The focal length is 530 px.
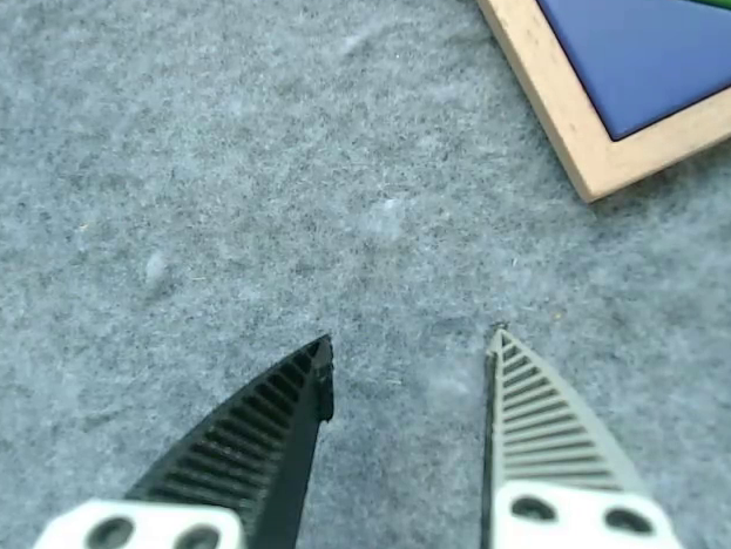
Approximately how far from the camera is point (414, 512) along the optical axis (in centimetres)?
13.2

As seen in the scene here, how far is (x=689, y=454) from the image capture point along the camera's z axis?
0.402ft

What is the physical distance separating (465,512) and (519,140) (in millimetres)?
93

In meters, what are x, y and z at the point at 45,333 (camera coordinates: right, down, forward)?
(-0.092, 0.017, 0.151)

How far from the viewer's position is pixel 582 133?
0.123 metres

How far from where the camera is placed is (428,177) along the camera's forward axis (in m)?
0.136

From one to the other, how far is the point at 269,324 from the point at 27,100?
0.328 feet

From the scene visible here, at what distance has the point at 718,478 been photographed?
0.398 feet

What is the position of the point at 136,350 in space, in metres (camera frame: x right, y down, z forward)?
(-0.063, 0.021, 0.146)

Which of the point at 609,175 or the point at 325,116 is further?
the point at 325,116

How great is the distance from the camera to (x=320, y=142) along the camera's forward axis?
0.141m

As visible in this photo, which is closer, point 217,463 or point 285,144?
point 217,463

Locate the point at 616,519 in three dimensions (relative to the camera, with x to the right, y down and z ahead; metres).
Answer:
(0.034, 0.034, 0.073)

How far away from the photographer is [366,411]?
0.444 feet

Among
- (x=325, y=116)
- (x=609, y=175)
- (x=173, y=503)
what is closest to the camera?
(x=173, y=503)

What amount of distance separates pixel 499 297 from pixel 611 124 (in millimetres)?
47

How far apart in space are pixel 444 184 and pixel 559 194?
28mm

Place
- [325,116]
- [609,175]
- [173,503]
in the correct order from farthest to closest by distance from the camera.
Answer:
[325,116]
[609,175]
[173,503]

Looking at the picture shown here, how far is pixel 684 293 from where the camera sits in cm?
12.5

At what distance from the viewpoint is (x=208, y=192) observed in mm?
146

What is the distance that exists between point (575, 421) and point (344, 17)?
11.5 centimetres

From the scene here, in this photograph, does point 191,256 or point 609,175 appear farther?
point 191,256

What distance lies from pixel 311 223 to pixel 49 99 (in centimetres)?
8.8
